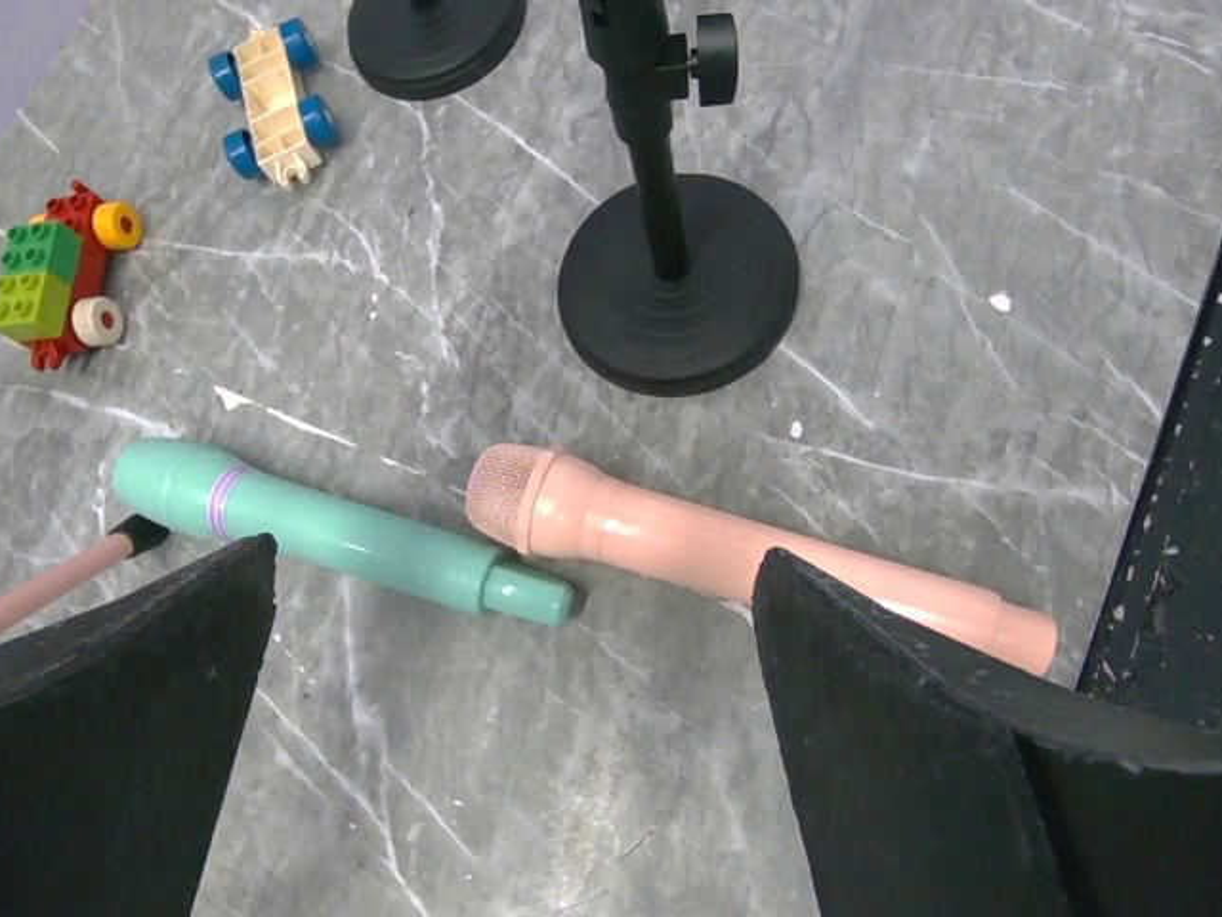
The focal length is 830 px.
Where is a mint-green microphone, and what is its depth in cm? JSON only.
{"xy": [180, 478], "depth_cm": 39.2}
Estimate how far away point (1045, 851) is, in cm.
6.3
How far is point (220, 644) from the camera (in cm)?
12.5
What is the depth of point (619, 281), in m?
0.39
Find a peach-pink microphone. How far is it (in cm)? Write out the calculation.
Position in the image: (545, 501)
Endpoints: (467, 485), (1053, 623)
Size in the image = sqrt((1053 - 467)^2 + (623 - 485)^2) = 602 px
True size: about 23.1 cm
Distance from the camera = focal length * true size / size in the image = 830 * 23.1 / 602 = 31.8 cm
